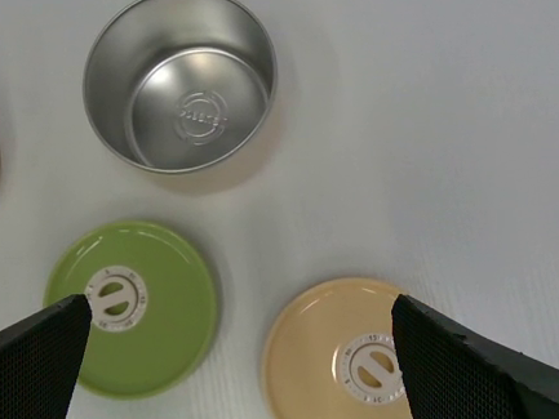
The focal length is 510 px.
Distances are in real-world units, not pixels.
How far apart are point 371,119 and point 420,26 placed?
0.076 metres

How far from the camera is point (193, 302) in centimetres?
31.8

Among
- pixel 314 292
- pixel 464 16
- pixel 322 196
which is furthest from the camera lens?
pixel 464 16

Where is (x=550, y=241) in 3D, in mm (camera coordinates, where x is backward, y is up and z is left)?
(-325, -21, -169)

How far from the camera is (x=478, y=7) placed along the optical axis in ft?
1.182

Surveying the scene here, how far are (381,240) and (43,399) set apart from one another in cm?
25.0

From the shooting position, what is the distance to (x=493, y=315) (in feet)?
1.038

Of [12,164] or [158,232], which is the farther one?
[12,164]

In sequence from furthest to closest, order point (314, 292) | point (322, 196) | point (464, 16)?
point (464, 16) > point (322, 196) > point (314, 292)

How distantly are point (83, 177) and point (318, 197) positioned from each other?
164mm

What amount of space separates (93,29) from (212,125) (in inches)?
4.82

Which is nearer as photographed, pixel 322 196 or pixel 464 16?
pixel 322 196

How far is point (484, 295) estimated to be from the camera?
1.047 ft

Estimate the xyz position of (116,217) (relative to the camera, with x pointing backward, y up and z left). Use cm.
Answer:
(-34.1, -0.5, 11.2)

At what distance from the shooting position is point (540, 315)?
315 millimetres

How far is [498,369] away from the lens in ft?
0.306

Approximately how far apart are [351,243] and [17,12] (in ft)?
1.000

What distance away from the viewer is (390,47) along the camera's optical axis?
35.7 centimetres

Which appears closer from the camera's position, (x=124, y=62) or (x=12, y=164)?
(x=124, y=62)

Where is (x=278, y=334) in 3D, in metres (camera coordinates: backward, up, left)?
(-0.312, -0.078, 0.001)

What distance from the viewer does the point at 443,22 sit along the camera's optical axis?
1.178 feet

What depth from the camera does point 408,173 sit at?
1.109 feet

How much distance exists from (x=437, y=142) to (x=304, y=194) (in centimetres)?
9.4
